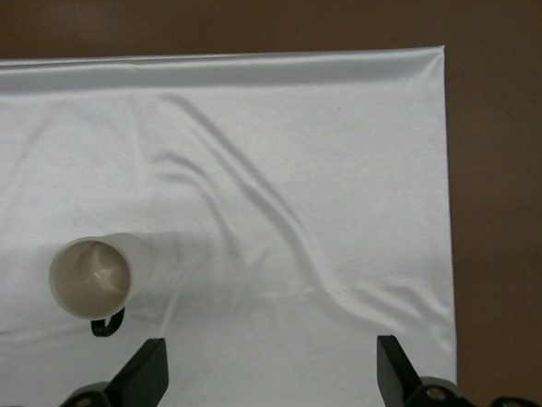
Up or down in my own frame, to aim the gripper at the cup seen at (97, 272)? down
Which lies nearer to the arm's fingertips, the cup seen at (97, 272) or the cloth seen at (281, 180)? the cloth
